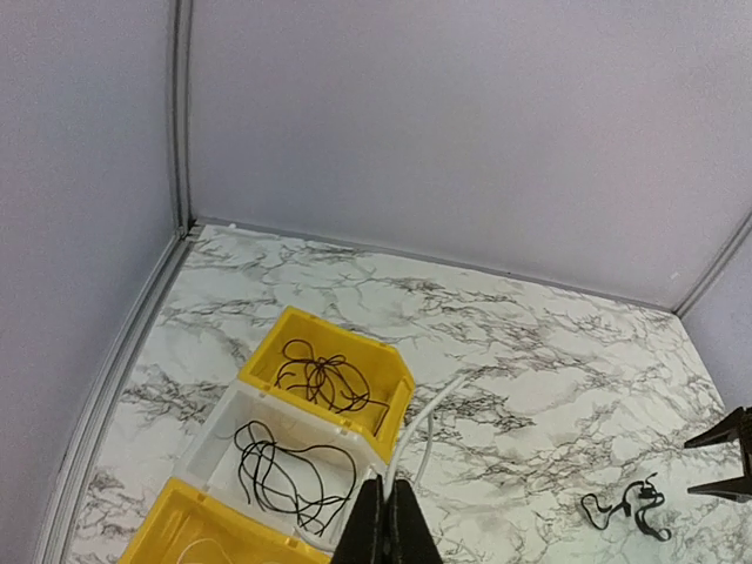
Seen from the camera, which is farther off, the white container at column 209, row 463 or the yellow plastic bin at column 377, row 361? The yellow plastic bin.
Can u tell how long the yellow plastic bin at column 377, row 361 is 18.0 cm.
